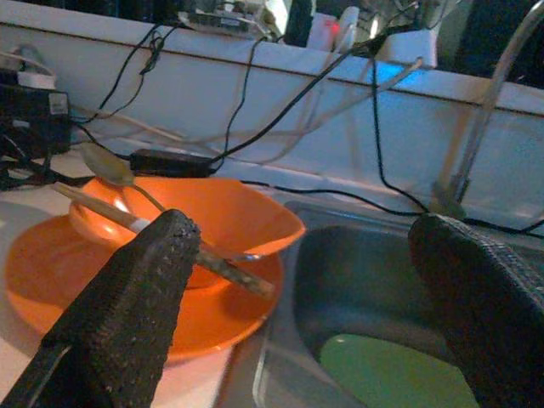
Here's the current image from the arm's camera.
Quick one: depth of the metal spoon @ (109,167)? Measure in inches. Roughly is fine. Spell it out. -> Thirteen inches.
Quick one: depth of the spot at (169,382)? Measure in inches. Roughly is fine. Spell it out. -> Eight inches.
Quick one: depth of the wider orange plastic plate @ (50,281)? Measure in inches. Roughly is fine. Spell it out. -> Ten inches.
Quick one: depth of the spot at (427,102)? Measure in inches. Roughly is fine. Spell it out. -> Twenty-one inches.
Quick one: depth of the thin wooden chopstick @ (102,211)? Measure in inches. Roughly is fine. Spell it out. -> Ten inches.
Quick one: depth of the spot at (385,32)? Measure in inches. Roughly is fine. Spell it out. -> Twenty-one inches.
